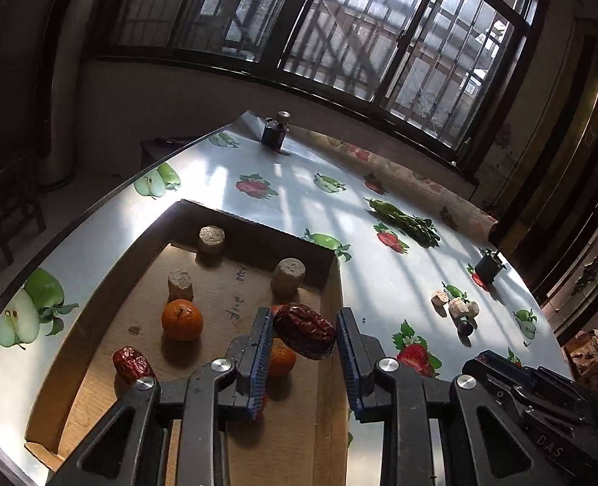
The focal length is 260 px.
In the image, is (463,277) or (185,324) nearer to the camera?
(185,324)

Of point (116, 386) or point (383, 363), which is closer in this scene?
point (383, 363)

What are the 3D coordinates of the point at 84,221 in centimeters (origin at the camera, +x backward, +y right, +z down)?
(-21.1, -23.2, -2.4)

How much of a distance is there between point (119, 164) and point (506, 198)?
2535 mm

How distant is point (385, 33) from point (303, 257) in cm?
141.3

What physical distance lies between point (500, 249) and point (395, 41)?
1.343m

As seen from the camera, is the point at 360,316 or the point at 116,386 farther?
the point at 360,316

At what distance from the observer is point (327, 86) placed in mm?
1220

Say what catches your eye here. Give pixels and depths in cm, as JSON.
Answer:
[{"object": "cardboard box", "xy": [335, 300], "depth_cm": 26.0}, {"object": "red date", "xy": [305, 331], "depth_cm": 11.7}, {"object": "cork-like chunks", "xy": [455, 303], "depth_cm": 35.1}]

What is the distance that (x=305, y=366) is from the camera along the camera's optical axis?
0.218 metres

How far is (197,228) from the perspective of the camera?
293 mm

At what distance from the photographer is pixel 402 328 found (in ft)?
0.981

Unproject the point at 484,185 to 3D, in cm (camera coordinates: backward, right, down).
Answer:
(-128.6, 114.1, -36.2)

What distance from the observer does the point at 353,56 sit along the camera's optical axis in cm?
112.2

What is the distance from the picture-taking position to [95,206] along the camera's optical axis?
24.3 centimetres

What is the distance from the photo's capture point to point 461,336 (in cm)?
32.4

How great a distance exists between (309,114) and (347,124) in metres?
0.196

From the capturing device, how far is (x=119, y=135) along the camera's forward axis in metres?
1.275
